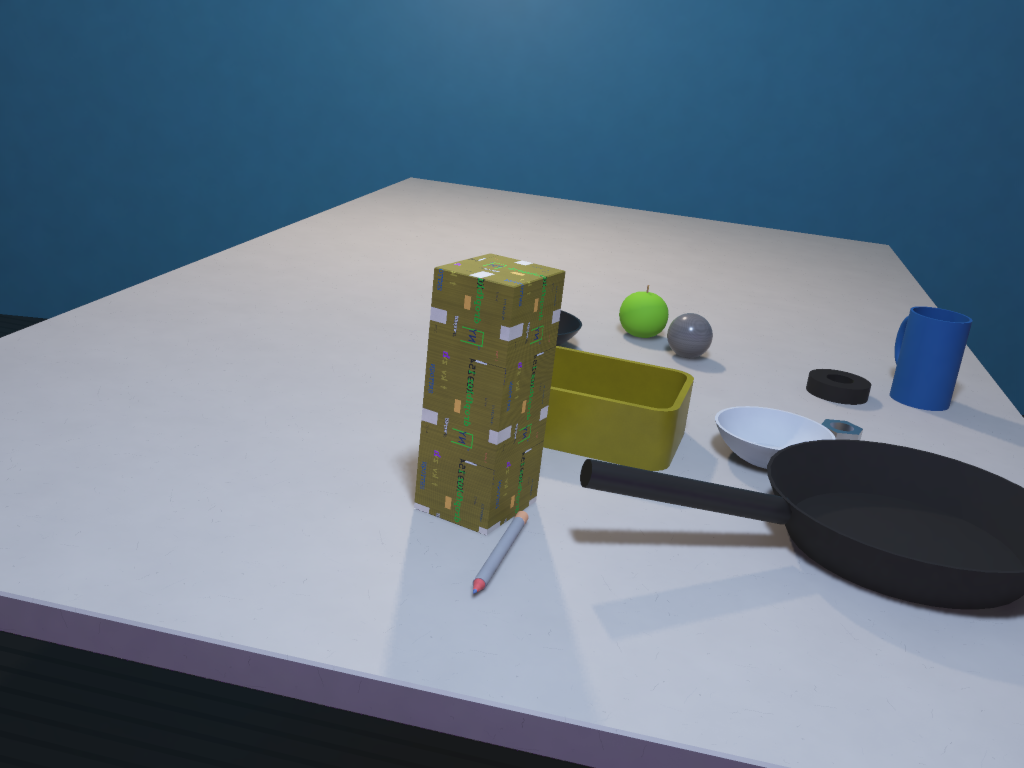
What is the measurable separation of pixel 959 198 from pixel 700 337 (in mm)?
2469

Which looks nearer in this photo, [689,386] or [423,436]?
[423,436]

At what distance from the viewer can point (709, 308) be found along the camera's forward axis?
5.081 feet

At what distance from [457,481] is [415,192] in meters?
1.563

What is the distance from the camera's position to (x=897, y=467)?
0.938 meters

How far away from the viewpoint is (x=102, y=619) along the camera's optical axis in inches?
25.00

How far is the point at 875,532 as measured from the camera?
85.9 cm

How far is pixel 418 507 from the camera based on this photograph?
2.670ft

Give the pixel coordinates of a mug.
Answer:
(929, 357)

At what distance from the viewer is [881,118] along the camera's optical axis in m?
3.243

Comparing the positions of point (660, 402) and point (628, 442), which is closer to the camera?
point (628, 442)

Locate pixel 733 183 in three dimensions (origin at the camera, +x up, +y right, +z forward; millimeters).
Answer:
(648, 716, 3305)

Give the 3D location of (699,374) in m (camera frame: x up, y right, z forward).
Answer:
(0.011, 0.226, 1.232)

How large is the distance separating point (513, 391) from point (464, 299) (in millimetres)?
78

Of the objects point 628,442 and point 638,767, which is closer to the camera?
point 638,767

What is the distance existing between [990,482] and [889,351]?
55.4 centimetres

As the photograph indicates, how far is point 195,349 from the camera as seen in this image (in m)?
1.120

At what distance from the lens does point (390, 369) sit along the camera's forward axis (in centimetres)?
112.7

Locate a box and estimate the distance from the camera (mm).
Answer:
[487,389], 753 mm
